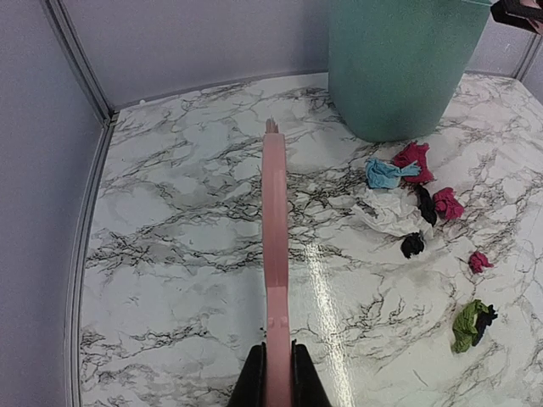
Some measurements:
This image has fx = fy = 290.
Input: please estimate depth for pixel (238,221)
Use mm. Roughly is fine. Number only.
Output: 379
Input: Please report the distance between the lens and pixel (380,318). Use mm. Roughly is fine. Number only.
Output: 301
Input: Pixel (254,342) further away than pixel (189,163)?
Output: No
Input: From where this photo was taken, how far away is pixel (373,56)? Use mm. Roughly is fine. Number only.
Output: 317
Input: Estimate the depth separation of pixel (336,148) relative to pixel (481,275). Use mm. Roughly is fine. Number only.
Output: 127
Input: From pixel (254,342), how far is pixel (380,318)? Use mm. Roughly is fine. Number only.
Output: 147
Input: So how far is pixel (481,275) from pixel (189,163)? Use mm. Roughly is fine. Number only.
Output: 467
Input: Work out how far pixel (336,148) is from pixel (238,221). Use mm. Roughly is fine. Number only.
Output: 194
